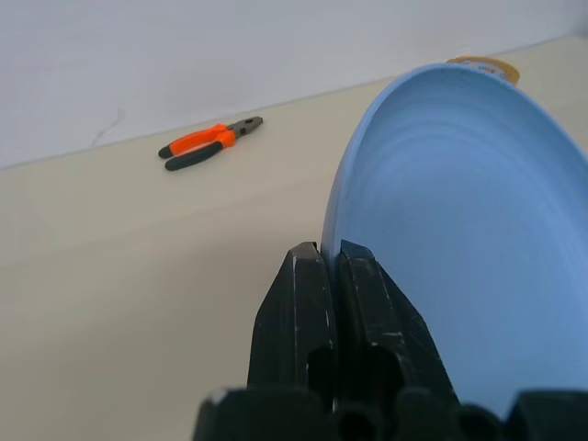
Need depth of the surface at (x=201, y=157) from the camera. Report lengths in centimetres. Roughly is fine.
The surface at (x=201, y=157) sits about 44 cm away.
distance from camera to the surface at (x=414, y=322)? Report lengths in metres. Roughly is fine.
That's 0.07 m.
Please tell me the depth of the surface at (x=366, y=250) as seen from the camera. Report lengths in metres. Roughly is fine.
0.09 m or so.
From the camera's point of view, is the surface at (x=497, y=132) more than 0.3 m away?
no
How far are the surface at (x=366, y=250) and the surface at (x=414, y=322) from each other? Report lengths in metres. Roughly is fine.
Looks like 0.02 m.
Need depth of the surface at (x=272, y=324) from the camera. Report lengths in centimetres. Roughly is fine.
I'd estimate 7 cm.
